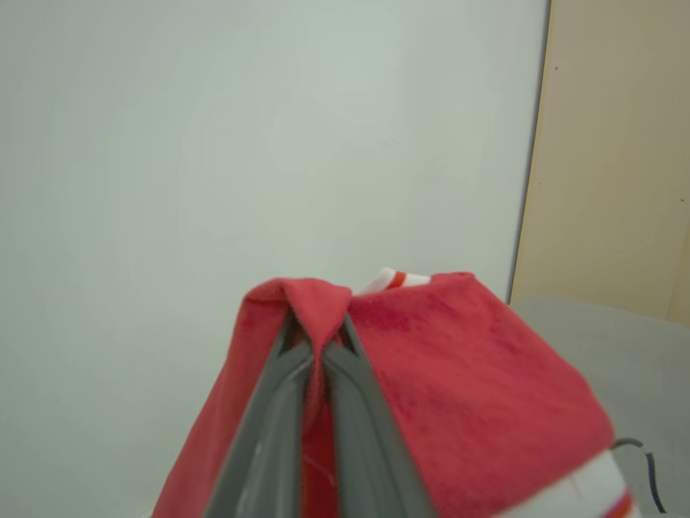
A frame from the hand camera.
<question>What is the depth value of the point at (273,67)?</question>
<answer>Depth: 70.8 centimetres.</answer>
<question>Tell me the distance between the point at (273,67) and the point at (233,278).</question>
<answer>Roughly 43.6 centimetres.</answer>
<question>Let me check the distance from the point at (570,153) to the point at (440,73).</question>
<answer>My estimate is 50.8 centimetres.</answer>
<question>depth of the point at (440,73)</question>
<answer>111.0 centimetres.</answer>
<question>Give an estimate of the distance between the point at (379,111) and the point at (462,39).</question>
<answer>Around 47.4 centimetres, point to point.</answer>
<question>Does the point at (181,265) appear deeper in the image than the point at (462,39)? Yes or no?</question>
<answer>no</answer>
<question>What's the camera depth reading for the point at (379,111)?</question>
<answer>Estimated at 94.9 centimetres.</answer>
<question>What's the depth of the point at (233,278) in this frame?</question>
<answer>Somewhere near 70.4 centimetres.</answer>
